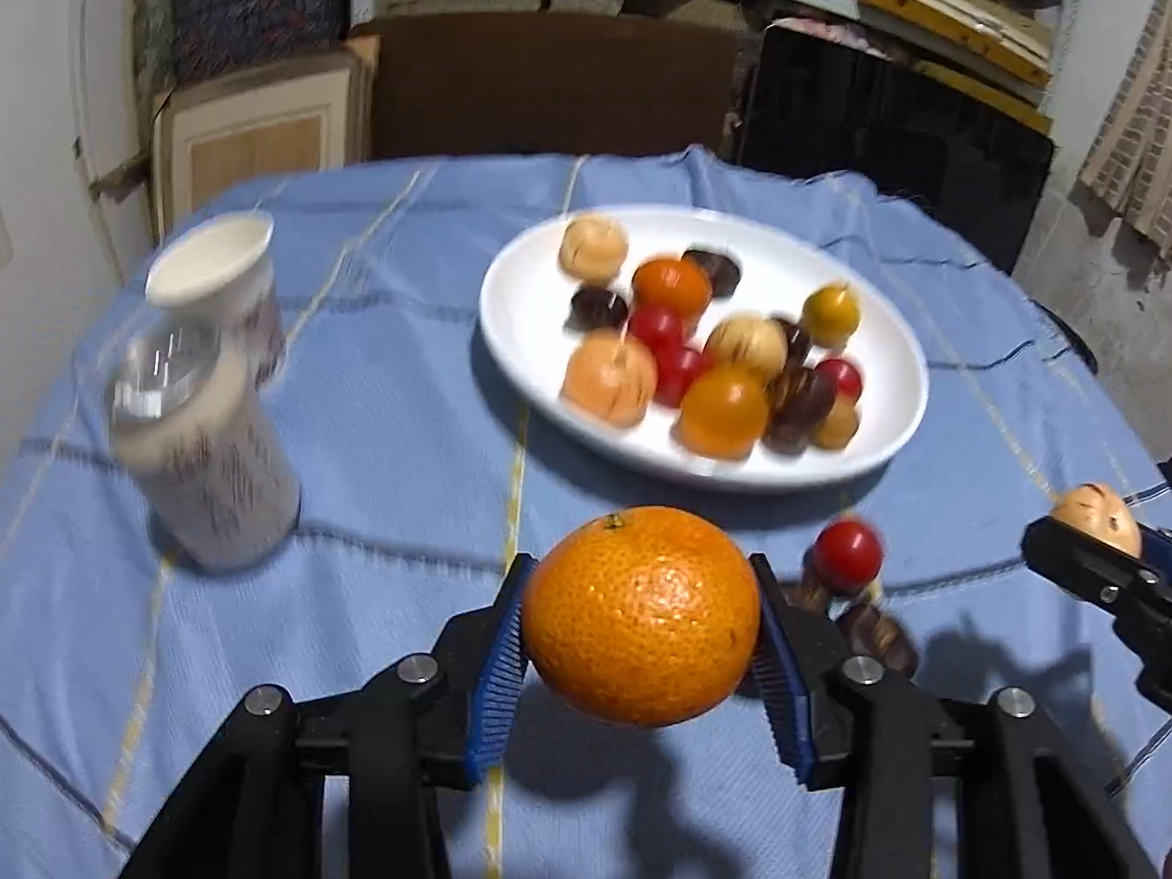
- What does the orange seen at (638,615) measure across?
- 0.046 meters
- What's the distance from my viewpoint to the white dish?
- 0.292 meters
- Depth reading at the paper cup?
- 0.190 meters
